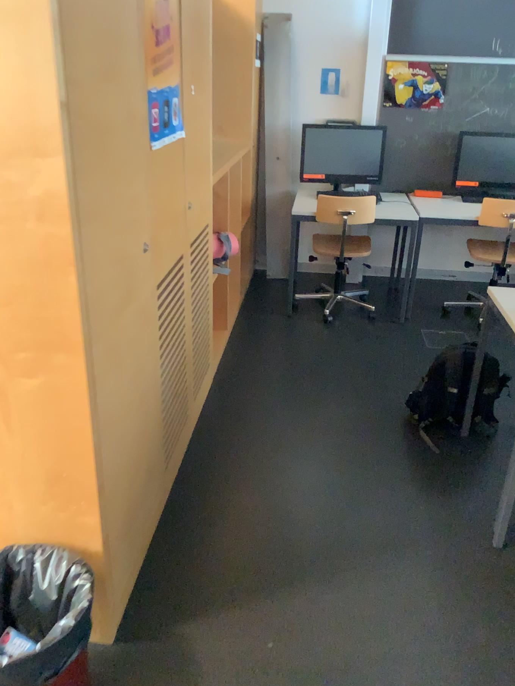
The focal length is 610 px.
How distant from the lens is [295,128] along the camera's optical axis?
458 centimetres

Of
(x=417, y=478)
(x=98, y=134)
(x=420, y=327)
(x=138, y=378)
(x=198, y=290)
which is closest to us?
(x=98, y=134)

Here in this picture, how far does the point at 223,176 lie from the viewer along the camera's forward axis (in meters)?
3.45

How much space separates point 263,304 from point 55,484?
9.60 feet

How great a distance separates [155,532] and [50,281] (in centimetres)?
118

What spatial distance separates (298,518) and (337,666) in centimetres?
62

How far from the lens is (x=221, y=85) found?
4026 millimetres

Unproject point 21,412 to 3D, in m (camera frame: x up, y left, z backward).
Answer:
(-0.17, 0.56, -1.44)

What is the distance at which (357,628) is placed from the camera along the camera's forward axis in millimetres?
1824

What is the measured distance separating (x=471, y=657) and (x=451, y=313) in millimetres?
2823

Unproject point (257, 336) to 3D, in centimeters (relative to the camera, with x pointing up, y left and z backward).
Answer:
(4, 0, -382)

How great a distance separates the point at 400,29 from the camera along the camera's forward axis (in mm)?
4180

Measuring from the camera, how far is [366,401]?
310 cm

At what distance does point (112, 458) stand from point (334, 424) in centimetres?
140

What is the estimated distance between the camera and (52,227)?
124cm

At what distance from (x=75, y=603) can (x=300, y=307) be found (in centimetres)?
306

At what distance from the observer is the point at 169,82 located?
79.3 inches

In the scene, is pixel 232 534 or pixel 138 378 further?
pixel 232 534

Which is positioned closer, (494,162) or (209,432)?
(209,432)

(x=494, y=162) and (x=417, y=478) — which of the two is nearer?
(x=417, y=478)

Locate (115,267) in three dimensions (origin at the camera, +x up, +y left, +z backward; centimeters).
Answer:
(20, 37, -158)

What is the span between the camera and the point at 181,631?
1.80m

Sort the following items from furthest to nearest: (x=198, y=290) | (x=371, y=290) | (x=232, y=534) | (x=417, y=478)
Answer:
1. (x=371, y=290)
2. (x=198, y=290)
3. (x=417, y=478)
4. (x=232, y=534)
